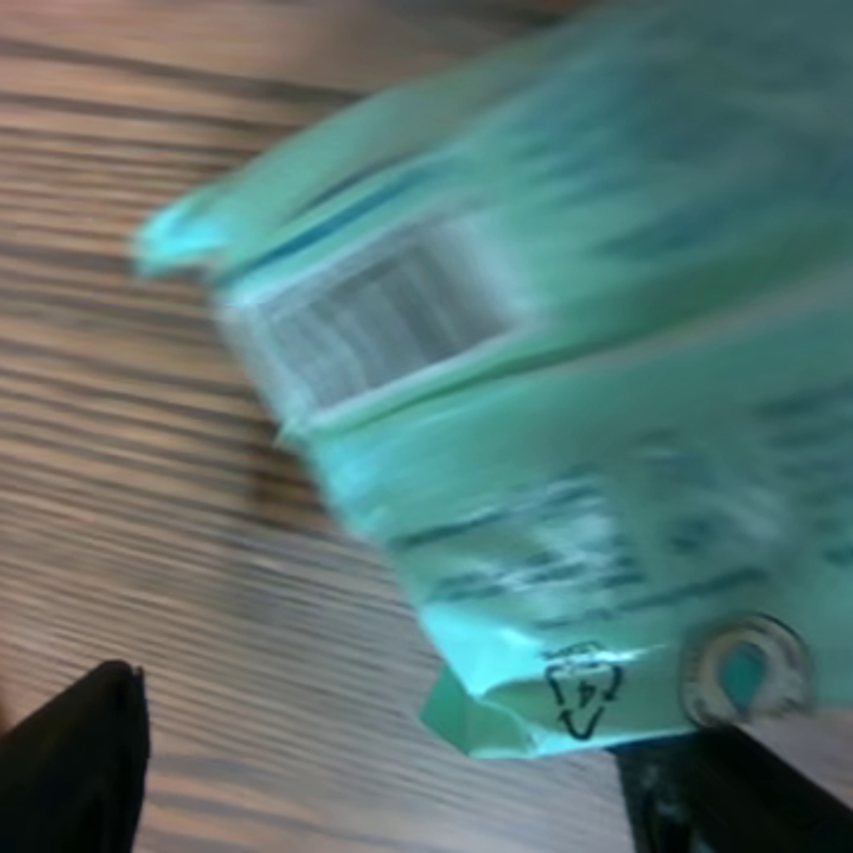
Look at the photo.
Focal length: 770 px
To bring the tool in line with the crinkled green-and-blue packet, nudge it right.
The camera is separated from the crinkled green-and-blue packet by 3 in.
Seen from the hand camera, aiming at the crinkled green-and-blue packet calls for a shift up.
